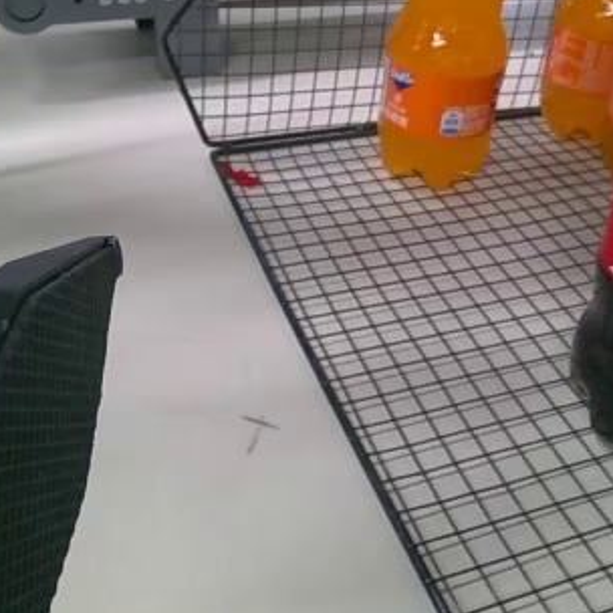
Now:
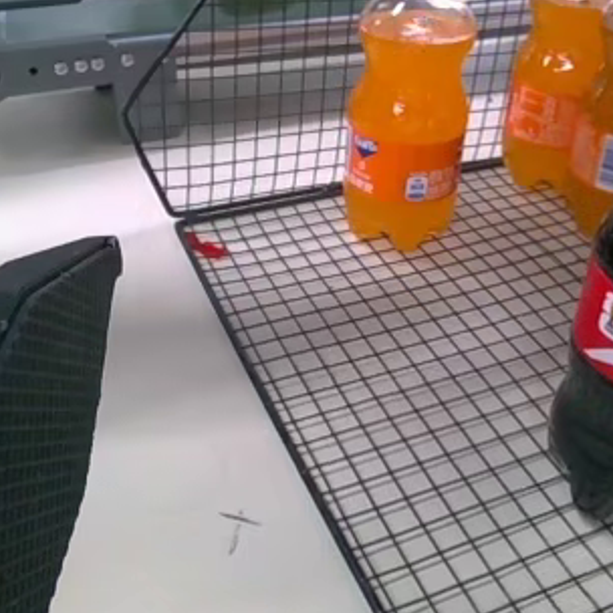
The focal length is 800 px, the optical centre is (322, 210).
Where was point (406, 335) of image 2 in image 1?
[433, 266]
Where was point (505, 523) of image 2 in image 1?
[521, 441]
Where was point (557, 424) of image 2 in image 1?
[580, 350]
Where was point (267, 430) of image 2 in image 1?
[290, 344]
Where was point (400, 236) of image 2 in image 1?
[432, 175]
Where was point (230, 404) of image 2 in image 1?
[255, 319]
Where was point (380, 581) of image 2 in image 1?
[394, 485]
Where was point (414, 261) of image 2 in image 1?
[445, 198]
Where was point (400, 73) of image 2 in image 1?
[440, 4]
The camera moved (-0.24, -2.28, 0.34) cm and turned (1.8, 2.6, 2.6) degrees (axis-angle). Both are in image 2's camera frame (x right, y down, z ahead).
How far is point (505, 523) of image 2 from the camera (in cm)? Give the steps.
Same point in image 1: (521, 441)
Lens distortion: small
Without the rotation = (521, 441) rotated by (-1.8, -2.6, -2.6) degrees = (495, 457)
Shift in y = 457 − 523 = -66 px
Pixels from centre = 457 − 210 = 247 px
Depth = (focal length × move down − pixels from centre × move ahead) ÷ shift = (800 × (-2.28) − 247 × 0.34) ÷ (-66) = (-1824 − 83.98) ÷ (-66) = -1907.98 ÷ (-66) = 28.9 cm
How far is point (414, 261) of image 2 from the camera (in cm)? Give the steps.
Same point in image 1: (445, 198)
Lens distortion: small
Without the rotation = (445, 198) rotated by (-1.8, -2.6, -2.6) degrees = (408, 218)
Shift in y = 218 − 261 = -43 px
Pixels from centre = 218 − 210 = 8 px
Depth = (focal length × move down − pixels from centre × move ahead) ÷ shift = (800 × (-2.28) − 8 × 0.34) ÷ (-43) = (-1824 − 2.72) ÷ (-43) = -1826.72 ÷ (-43) = 42.5 cm
